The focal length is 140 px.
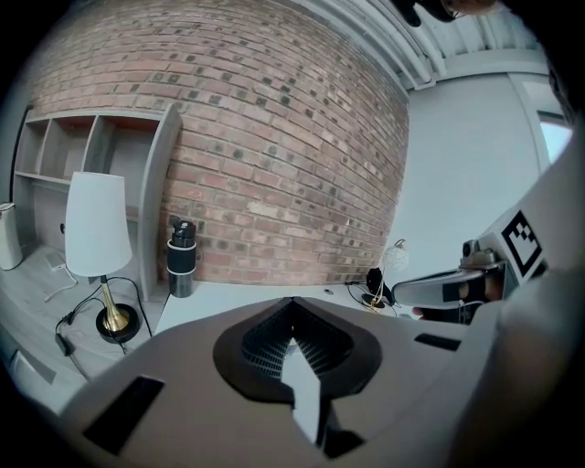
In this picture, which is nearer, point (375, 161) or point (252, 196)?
point (252, 196)

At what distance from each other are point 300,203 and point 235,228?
0.286m

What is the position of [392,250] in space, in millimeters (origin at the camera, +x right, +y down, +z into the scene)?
(476, 86, 571)

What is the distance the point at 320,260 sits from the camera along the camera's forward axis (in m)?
0.725

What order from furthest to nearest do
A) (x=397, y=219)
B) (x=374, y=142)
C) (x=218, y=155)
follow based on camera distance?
(x=397, y=219) → (x=374, y=142) → (x=218, y=155)

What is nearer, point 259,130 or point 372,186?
point 259,130

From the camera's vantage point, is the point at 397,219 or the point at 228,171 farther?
the point at 397,219

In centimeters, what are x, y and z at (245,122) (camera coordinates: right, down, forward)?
(-17.0, -40.2, 40.7)

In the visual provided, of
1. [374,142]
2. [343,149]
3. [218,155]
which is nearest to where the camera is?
[218,155]

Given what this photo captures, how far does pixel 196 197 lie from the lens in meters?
0.413

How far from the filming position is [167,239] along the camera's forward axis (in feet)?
1.315

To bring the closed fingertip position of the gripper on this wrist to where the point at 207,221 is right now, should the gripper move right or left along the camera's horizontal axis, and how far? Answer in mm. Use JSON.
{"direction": "left", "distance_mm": 315}

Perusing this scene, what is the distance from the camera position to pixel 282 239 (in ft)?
1.960

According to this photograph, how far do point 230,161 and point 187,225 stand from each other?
0.851 feet

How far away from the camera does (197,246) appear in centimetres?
45.6

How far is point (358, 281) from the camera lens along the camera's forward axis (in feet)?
3.151

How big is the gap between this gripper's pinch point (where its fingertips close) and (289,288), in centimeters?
59.8

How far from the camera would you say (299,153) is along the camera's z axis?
524mm

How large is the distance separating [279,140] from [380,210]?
0.790 metres

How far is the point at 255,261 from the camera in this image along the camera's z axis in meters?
0.571

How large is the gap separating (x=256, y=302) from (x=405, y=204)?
1.220 meters

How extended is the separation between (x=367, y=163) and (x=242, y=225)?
0.759 metres

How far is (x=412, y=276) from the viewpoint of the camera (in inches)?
31.60

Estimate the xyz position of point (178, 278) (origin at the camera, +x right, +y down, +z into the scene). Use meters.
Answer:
(-0.351, 0.140, 0.344)

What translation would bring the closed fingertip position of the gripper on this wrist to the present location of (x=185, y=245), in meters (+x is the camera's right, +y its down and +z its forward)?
(-0.318, -0.017, 0.230)

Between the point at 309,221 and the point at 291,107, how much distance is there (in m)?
0.505

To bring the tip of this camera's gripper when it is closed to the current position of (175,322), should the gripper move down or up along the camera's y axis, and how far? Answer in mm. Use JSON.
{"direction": "down", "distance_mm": 197}
